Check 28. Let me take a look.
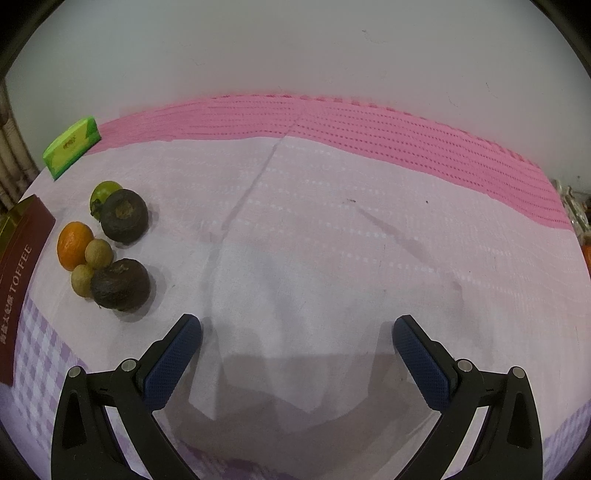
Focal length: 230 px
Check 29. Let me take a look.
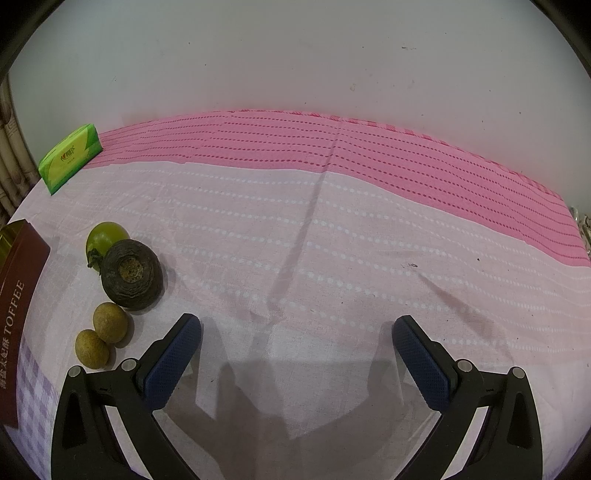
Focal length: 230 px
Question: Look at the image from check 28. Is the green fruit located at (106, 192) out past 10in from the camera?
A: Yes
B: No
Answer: B

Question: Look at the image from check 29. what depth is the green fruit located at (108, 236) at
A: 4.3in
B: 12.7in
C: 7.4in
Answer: A

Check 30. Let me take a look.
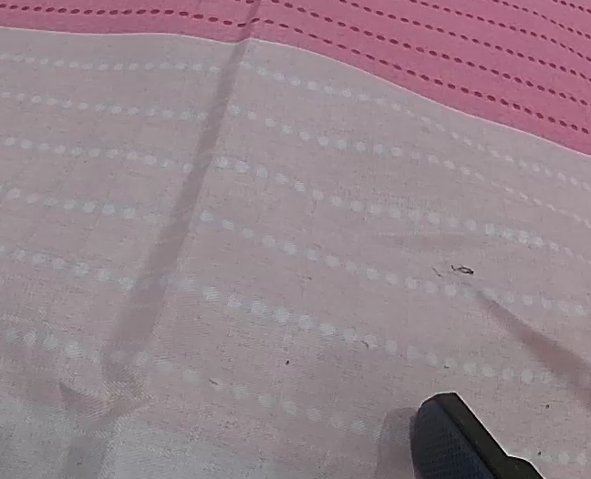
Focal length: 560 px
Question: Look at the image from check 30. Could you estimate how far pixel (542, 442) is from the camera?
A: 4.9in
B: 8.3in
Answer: A

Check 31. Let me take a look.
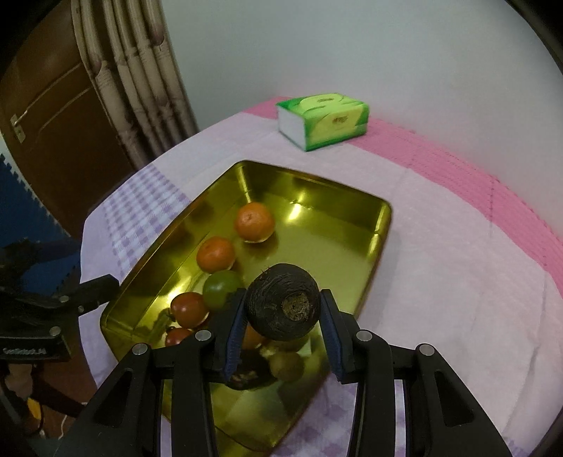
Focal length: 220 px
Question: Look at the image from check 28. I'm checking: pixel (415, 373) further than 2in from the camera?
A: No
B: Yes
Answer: B

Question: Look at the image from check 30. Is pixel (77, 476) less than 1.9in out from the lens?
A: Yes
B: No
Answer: B

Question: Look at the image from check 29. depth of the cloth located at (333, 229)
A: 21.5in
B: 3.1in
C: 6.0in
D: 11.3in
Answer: C

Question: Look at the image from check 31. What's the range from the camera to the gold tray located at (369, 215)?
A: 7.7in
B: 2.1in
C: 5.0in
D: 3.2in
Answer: A

